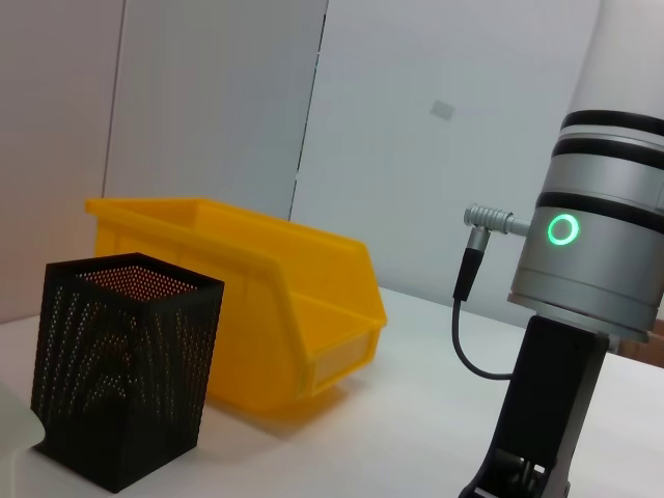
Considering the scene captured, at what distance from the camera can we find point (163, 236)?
46.7cm

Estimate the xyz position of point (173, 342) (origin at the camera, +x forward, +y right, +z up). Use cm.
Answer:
(35.0, -8.4, -5.0)

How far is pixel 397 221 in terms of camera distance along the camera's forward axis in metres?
0.930

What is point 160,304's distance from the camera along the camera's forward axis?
331mm

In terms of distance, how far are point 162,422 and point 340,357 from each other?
15.4cm

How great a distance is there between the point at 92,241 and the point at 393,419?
33.2 cm

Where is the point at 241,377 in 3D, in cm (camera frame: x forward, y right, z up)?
(44.9, -6.0, -8.9)

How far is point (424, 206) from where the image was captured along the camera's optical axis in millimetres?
913

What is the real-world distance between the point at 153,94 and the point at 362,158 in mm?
377

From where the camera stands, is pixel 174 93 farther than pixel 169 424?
Yes

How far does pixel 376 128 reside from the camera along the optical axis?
36.36 inches

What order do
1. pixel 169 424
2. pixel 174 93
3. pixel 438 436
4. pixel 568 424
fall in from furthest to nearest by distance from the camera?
pixel 174 93 > pixel 438 436 > pixel 169 424 > pixel 568 424

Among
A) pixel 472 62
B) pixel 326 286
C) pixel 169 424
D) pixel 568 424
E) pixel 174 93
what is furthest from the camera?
pixel 472 62

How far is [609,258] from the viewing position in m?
0.256

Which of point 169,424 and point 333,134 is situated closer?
point 169,424

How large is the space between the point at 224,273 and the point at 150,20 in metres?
0.304

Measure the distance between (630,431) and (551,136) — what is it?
42.1 centimetres

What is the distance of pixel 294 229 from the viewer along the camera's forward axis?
562 millimetres

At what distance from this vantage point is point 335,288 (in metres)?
0.547

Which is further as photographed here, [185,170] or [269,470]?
[185,170]

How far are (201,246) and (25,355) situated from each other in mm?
168

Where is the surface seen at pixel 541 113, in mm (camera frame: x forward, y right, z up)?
(843, 286, 184)

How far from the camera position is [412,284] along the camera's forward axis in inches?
36.76
